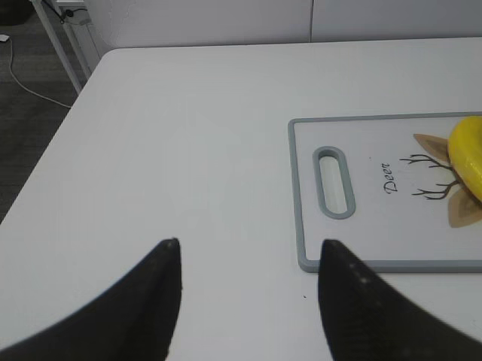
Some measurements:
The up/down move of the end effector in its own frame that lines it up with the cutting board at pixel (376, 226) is 12.6 centimeters down.
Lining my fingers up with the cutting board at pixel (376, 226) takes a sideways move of 14.0 centimeters right.
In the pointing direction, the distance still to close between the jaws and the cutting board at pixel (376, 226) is 25.1 centimeters.
